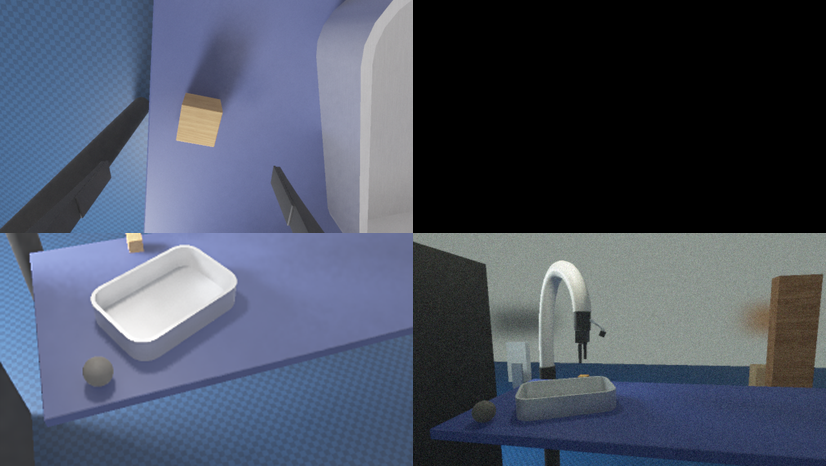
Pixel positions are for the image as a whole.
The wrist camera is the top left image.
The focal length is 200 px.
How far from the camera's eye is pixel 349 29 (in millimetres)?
154

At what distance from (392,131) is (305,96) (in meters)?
0.115

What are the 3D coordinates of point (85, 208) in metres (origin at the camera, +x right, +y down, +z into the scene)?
(-0.064, 0.049, 0.106)

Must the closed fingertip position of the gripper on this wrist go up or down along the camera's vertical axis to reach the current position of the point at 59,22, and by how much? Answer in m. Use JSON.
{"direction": "up", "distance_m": 0.440}

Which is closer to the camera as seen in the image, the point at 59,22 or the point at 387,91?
the point at 387,91

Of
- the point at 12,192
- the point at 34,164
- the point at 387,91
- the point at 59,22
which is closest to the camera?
the point at 387,91

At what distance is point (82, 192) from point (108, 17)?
37.39 inches

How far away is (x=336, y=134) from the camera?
20.3 centimetres

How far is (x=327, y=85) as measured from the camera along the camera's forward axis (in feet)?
0.636

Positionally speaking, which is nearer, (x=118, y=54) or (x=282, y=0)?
(x=282, y=0)

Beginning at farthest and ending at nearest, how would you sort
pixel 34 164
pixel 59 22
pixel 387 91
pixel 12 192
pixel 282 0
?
pixel 12 192 → pixel 34 164 → pixel 59 22 → pixel 387 91 → pixel 282 0

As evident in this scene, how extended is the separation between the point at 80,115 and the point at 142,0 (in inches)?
25.14

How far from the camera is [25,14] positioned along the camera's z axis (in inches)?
33.39

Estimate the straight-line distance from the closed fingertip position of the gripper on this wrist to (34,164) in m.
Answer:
1.432

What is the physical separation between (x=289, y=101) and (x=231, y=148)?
85mm

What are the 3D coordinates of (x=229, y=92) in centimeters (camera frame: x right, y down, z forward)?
(2.5, -2.6, 21.5)

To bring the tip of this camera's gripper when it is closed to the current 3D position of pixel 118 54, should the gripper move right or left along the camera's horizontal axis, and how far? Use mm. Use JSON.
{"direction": "left", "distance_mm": 391}

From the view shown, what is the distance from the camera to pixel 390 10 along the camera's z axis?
0.422ft

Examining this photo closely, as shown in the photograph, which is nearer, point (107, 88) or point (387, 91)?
point (387, 91)

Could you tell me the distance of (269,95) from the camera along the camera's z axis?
21.6cm

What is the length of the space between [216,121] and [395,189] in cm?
26.9

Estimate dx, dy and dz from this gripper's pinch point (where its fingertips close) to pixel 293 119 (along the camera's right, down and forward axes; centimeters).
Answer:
(10.9, -3.3, 9.7)

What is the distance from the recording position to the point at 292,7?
18.3cm

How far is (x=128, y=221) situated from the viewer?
4.368ft

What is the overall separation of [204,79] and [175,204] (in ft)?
0.591

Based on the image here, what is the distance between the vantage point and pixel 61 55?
913 mm

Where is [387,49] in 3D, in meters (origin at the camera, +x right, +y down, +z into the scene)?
(0.176, -0.066, 0.195)
